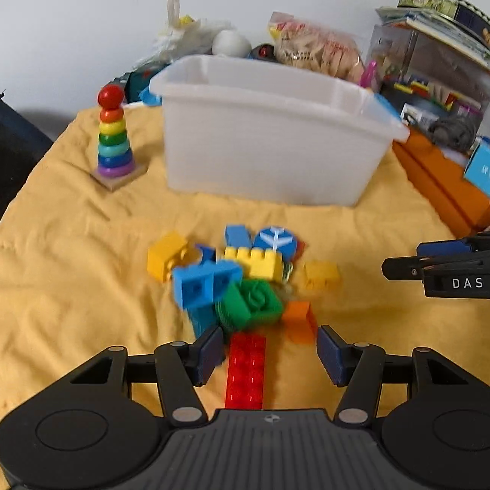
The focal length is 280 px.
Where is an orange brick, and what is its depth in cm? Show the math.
Location: (300, 320)
Edge pixels: (281, 322), (316, 322)
Span in pixels = 316 - 281 = 35 px
Physical span: about 2.6 cm
Distance from the camera = focal length * physical span / span in pixels = 280 * 2.6 / 35 = 20.8 cm
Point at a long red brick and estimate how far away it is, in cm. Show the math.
Location: (246, 373)
Edge pixels: (227, 370), (264, 372)
Span in pixels = sqrt((264 - 227)^2 + (372 - 370)^2) = 37 px
Physical span: about 2.3 cm
Distance from the camera = focal length * physical span / span in pixels = 280 * 2.3 / 37 = 17.4 cm
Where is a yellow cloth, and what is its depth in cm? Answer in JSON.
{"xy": [62, 264], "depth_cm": 20.6}
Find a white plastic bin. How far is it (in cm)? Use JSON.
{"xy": [270, 150], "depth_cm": 26.7}
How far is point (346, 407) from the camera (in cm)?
6.4
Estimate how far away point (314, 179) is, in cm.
29.8
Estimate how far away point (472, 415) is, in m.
0.051
